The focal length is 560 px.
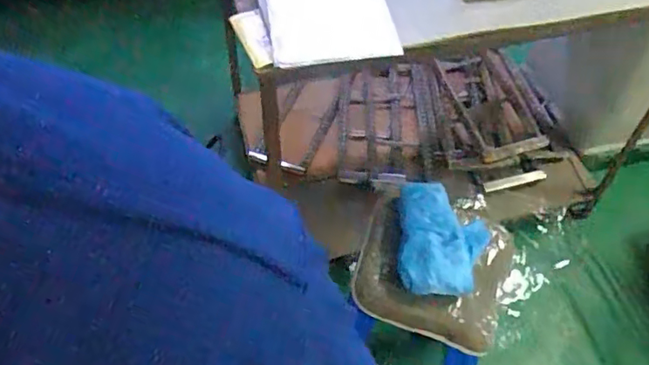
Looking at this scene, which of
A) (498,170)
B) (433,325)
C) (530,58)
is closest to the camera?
(433,325)

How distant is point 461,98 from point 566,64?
0.347 meters

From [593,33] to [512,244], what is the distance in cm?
83.2

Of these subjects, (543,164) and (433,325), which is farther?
(543,164)

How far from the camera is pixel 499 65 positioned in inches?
74.53

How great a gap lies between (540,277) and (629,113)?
0.925 meters

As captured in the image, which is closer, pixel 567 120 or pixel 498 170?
pixel 498 170

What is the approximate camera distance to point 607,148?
5.595 feet

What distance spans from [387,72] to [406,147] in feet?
0.865

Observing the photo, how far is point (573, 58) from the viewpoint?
1760mm

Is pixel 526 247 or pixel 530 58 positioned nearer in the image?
pixel 526 247

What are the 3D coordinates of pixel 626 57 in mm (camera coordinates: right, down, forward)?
(898, -372, 1676)

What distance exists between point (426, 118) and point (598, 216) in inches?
23.40

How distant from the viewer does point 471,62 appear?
1.926m

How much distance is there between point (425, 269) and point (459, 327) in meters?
0.126

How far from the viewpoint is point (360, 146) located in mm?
1807

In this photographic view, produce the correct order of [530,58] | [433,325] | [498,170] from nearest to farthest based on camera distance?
[433,325] < [498,170] < [530,58]

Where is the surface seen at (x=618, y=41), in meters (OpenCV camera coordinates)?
(0.869, -0.417, 1.671)

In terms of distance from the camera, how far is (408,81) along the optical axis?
5.940 feet

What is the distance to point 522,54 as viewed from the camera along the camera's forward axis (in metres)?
1.846

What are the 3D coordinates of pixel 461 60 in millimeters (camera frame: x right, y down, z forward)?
(465, -412, 1910)

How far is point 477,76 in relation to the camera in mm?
1919

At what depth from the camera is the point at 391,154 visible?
178.0 centimetres
